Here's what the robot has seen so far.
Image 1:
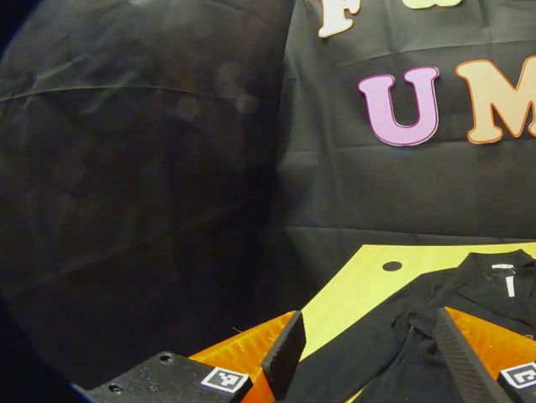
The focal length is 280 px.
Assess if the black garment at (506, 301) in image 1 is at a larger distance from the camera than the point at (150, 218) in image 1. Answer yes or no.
No
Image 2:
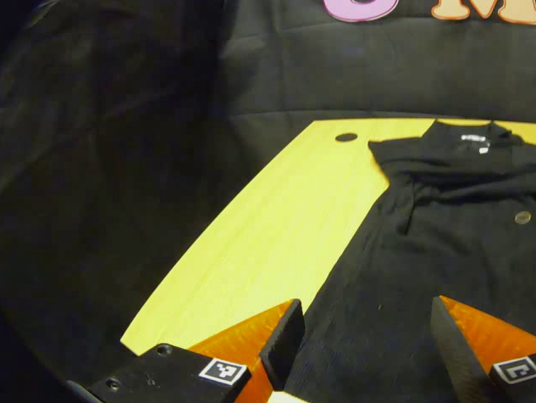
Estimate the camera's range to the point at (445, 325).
0.092 meters, roughly.
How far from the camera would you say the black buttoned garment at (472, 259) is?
0.198 meters or so.
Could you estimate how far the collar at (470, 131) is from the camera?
It's 0.405 meters away.
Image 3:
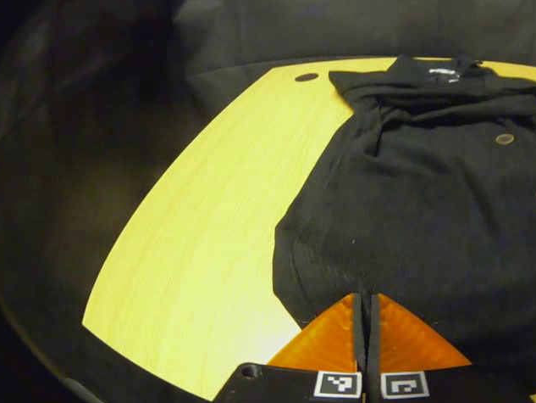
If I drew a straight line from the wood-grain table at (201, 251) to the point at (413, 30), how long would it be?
About 0.780 meters.
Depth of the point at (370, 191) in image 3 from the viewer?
Around 0.212 meters.
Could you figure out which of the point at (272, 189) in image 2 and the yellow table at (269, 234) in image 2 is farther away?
The point at (272, 189) in image 2 is more distant.
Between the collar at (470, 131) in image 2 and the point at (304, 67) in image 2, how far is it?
I'd say 0.613 meters.
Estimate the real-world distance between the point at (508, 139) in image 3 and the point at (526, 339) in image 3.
roughly 0.233 meters
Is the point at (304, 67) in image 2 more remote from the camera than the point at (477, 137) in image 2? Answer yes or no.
Yes
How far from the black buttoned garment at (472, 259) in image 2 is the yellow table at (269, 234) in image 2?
0.245 meters or so.
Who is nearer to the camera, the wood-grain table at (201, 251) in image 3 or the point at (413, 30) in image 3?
Going with the wood-grain table at (201, 251) in image 3.
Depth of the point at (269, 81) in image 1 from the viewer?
Depth: 1.011 meters.
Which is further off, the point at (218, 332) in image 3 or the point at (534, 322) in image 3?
It's the point at (218, 332) in image 3.
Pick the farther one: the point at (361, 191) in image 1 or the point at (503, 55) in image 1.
The point at (361, 191) in image 1 is the farther one.
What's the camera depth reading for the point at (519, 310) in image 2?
Around 0.130 meters.
